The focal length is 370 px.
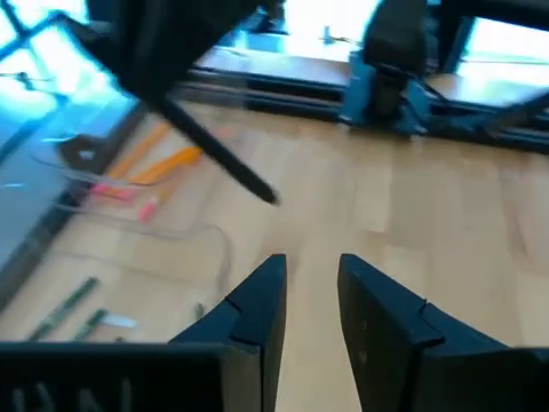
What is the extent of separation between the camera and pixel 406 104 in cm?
54.0

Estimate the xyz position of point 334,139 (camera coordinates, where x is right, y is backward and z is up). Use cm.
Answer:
(8.9, -54.7, 9.9)

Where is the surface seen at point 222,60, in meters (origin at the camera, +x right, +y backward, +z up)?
(-0.091, -0.653, 0.256)

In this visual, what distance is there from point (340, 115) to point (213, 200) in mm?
229

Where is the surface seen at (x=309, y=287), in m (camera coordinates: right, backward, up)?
(0.038, -0.398, -0.088)

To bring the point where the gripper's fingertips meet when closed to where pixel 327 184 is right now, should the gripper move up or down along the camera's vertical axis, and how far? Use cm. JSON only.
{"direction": "up", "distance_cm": 4.8}

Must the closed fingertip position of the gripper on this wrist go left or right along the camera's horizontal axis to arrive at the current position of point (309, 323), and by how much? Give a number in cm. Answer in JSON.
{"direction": "right", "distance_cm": 2.4}

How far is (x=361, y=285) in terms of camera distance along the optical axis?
3.18 inches

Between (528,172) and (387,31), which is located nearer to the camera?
(387,31)

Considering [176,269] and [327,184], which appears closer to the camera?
[176,269]

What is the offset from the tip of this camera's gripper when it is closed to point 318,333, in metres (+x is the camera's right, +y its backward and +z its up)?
(0.032, -0.257, -0.107)

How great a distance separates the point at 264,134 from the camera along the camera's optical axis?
0.556 m

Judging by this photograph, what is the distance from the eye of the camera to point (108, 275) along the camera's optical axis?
16.24 inches

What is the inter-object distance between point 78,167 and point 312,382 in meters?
0.400

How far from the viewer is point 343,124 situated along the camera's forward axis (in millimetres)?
567

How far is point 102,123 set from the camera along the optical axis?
54.1 cm

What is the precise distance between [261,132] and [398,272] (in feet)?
0.944

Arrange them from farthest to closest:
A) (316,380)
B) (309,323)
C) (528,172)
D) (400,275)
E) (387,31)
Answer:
(528,172), (387,31), (400,275), (309,323), (316,380)

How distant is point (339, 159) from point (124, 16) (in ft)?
1.315

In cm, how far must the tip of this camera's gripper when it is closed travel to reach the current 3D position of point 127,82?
10.8

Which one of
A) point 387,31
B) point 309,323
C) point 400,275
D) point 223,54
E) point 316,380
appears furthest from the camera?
point 223,54

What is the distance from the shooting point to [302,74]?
2.051ft

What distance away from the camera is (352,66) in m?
0.639

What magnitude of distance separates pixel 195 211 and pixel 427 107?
0.371m

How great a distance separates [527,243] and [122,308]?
461 millimetres

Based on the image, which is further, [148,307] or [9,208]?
[9,208]

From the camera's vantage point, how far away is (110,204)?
0.475 metres
